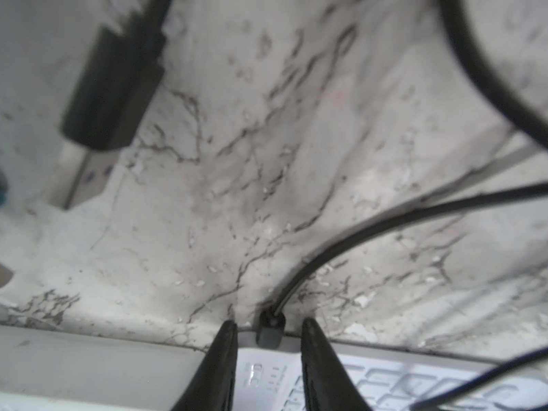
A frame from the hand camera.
Question: What's the distance to the small black plug at x=270, y=333 from the camera position in millimetres? No need to be exact. Digits only.
Answer: 91

Question: State how much farther from the camera pixel x=287, y=384 is than pixel x=376, y=258. [millimetres] No need to be exact. Digits only.
Answer: 42

Question: Camera-to-pixel x=401, y=377 range in millimetres? No need to be exact. Digits only.
Answer: 110

Question: distance camera pixel x=109, y=383
[millimetres] No need to be exact. Digits only.
Answer: 98

Question: Tell me how far into the scene pixel x=213, y=272 sits, measured from the camera. [millimetres] No need to be exact. Digits only.
Answer: 81

Question: Tell me the distance between the camera and pixel x=212, y=247. [millimetres] No need to be exact. Digits only.
Answer: 74

Question: What depth would a depth sensor at the camera report for pixel x=189, y=279 in millimetres? No need to be exact. Digits only.
Answer: 84

